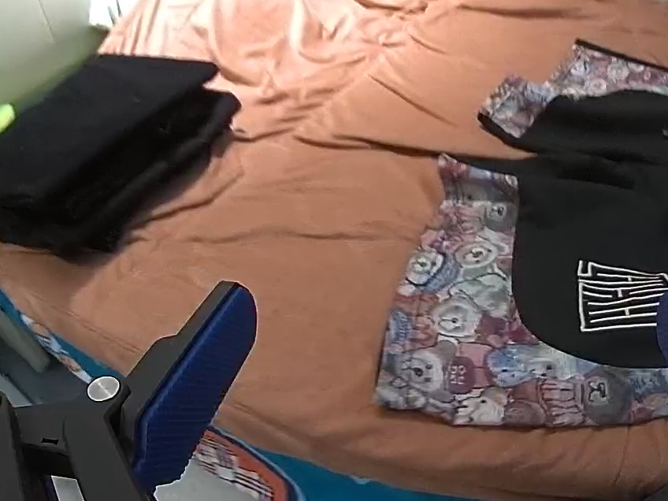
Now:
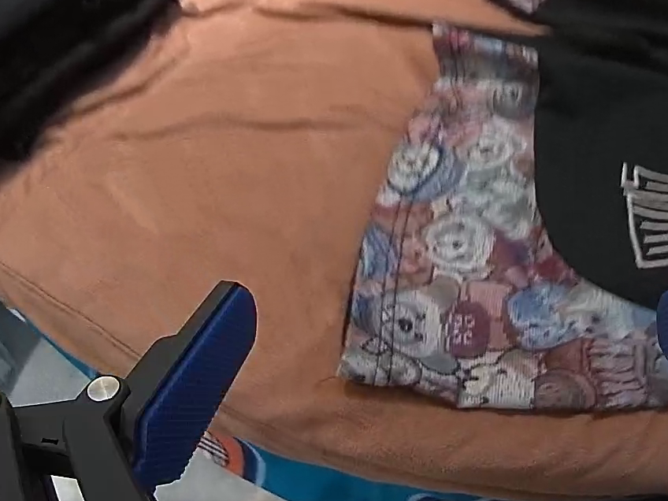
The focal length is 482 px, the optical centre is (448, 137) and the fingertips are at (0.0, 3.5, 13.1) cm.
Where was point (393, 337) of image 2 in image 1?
[410, 378]
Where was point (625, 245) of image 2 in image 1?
[574, 317]
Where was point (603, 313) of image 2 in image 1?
[555, 363]
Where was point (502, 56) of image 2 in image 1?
[491, 182]
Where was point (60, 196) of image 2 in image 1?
[150, 282]
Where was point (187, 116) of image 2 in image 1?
[251, 227]
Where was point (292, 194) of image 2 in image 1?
[337, 286]
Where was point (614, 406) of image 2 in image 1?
[560, 424]
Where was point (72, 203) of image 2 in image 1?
[162, 288]
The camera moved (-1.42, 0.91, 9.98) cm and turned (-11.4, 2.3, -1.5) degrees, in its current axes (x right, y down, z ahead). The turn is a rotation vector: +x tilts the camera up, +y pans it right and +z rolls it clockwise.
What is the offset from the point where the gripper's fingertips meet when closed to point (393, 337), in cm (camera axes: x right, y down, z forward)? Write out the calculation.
Match in image 1: (410, 378)
Lens distortion: too large to triangulate
Depth by eye ≈ 17.2 cm
Right of the camera ≈ -2.1 cm
Down from the camera ≈ 7.6 cm
From the fingertips = (right, down, depth) - fingertips = (-2.1, 7.6, 17.2) - (0.0, 3.5, 13.1) = (-2.1, 4.1, 4.1) cm
If I closed now, would that point be between the fingertips? no
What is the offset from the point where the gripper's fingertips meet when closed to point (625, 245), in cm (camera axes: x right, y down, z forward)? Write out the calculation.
Match in image 1: (574, 317)
Lens distortion: significant, but it mostly cancels in the depth
Without the rotation = (574, 317) rotated by (11.4, -2.3, 1.5) degrees = (544, 216)
Shift in x = 544 - 625 = -81 px
Pixels from centre = 544 - 448 = 96 px
Depth = (focal length * move right - pixels from centre * move ahead) / shift = (482 * (-1.42) - 96 * 9.98) / (-81) = (-684.44 - 958.08) / (-81) = -1642.52 / (-81) = 20.3 cm
Right of the camera ≈ 8.0 cm
Down from the camera ≈ 4.8 cm
From the fingertips = (right, down, depth) - fingertips = (8.0, 4.8, 20.3) - (0.0, 3.5, 13.1) = (8.0, 1.3, 7.2) cm
If I closed now, would that point be between the fingertips? no
